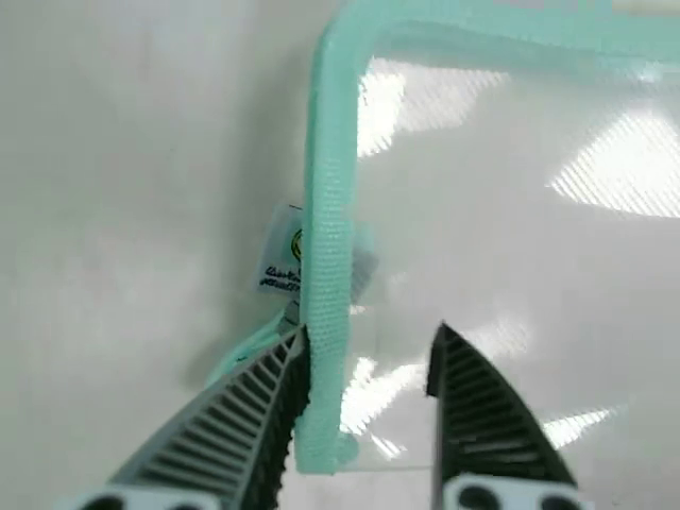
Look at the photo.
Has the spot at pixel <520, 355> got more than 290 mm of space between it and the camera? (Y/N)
N
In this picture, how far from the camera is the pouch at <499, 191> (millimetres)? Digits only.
161
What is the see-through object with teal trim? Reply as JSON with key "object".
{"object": "clear pouch"}
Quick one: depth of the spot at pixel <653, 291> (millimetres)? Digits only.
173
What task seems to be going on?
The robot seems to be grasping a clear pouch by its edge.
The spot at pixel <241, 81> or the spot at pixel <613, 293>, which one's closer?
spot at pixel <241, 81>
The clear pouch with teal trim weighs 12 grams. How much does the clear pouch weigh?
The clear pouch weighs 12 grams.
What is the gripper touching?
The teal edge of a clear pouch
